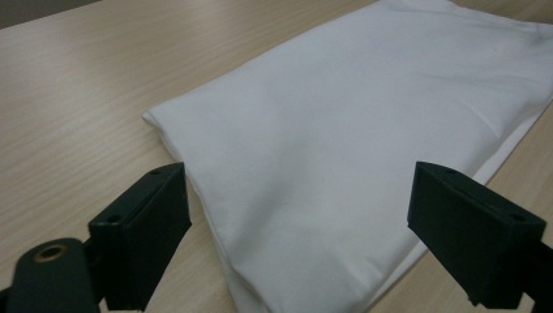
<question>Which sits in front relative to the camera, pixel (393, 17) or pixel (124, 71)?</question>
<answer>The nearer one is pixel (124, 71).</answer>
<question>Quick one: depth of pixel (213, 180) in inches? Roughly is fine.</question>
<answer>Approximately 7 inches.</answer>
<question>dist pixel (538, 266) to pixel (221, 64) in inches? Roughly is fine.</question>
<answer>About 10 inches, straight-line.</answer>
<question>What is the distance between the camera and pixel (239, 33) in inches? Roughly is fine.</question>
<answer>Maybe 12 inches.</answer>
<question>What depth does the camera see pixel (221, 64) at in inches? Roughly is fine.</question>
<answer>I'd say 11 inches.</answer>
